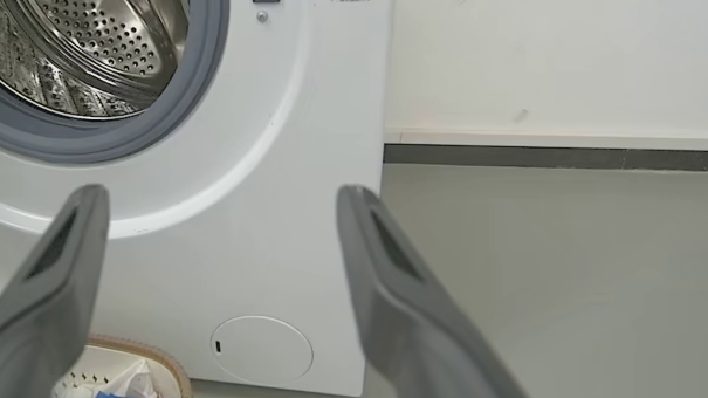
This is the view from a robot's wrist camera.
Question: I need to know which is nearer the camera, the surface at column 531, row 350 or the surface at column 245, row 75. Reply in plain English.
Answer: The surface at column 245, row 75 is in front.

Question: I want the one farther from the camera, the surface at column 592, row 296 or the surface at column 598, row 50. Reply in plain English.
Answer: The surface at column 598, row 50, it's more distant.

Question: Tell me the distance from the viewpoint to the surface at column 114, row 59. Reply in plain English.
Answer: Approximately 32.7 in.

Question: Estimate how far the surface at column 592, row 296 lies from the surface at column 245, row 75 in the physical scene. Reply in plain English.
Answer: roughly 24.6 in

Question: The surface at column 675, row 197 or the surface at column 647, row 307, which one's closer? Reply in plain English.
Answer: The surface at column 647, row 307 is nearer the lens.

